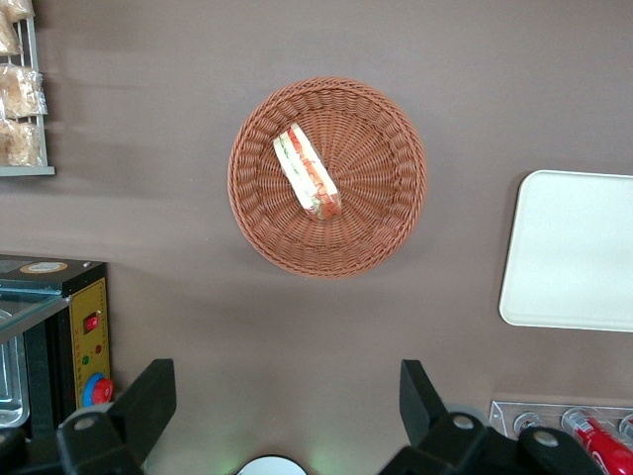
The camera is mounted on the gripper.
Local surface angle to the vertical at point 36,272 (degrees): 1
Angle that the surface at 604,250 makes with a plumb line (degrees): 90
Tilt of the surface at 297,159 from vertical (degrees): 49
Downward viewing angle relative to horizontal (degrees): 78
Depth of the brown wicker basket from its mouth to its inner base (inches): 2
